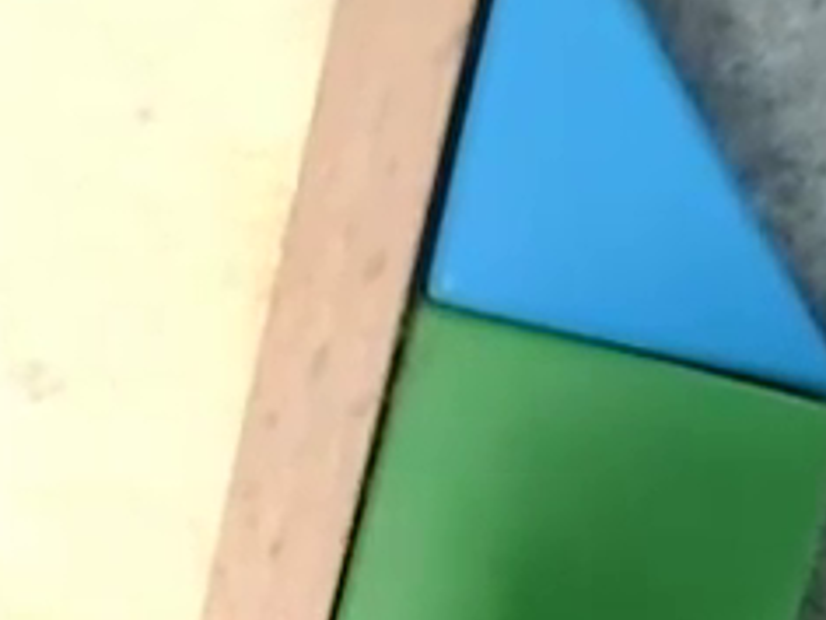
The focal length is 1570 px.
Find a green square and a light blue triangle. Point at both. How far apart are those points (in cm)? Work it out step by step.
Green square: pixel (593, 537), depth ~ 12.5 cm
Light blue triangle: pixel (600, 159), depth ~ 12.0 cm
Gap across the image ~ 2.9 cm
Depth gap = 12.5 - 12.0 = 0.5 cm
Straight-line distance = sqrt(gap across the image**2 + depth gap**2) = sqrt(2.9**2 + 0.5**2) = 2.9 cm
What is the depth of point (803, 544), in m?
0.126
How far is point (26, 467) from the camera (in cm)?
13.1
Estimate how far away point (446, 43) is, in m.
0.116
